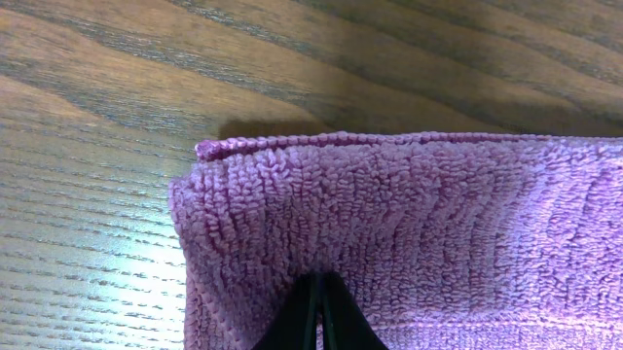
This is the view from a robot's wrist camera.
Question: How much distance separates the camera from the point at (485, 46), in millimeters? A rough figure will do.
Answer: 98 millimetres.

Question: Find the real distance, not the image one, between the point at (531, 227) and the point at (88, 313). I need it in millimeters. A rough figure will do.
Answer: 133 millimetres.

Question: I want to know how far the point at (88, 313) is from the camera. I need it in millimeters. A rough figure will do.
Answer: 91 millimetres.

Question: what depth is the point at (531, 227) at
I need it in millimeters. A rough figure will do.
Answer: 95 millimetres.

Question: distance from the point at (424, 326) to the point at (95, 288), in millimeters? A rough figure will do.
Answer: 98 millimetres.

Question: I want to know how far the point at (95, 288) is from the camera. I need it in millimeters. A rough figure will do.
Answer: 90 millimetres.

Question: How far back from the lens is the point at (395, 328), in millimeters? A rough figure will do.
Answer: 96 millimetres.

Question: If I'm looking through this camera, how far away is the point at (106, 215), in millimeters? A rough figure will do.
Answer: 89 millimetres.

